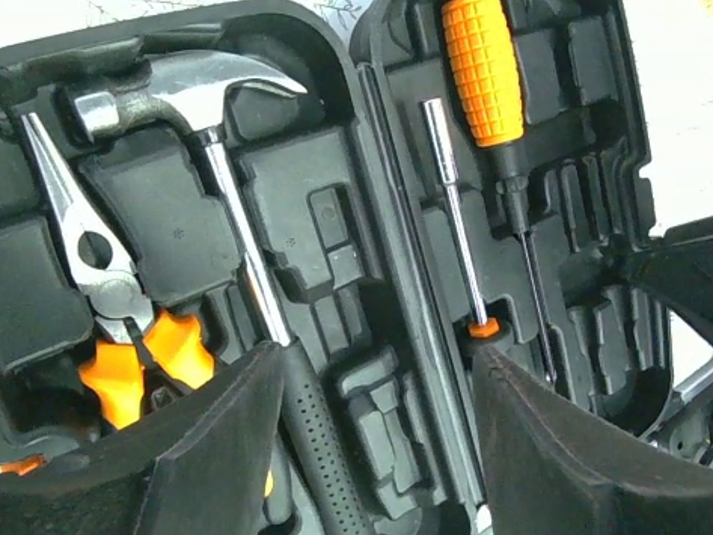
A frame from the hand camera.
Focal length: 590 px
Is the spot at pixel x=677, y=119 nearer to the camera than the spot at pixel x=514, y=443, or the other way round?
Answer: The spot at pixel x=514, y=443
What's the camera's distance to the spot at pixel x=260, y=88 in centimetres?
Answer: ~20.4 cm
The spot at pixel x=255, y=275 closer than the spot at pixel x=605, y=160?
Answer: Yes
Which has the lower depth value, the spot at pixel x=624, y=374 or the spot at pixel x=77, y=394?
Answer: The spot at pixel x=77, y=394
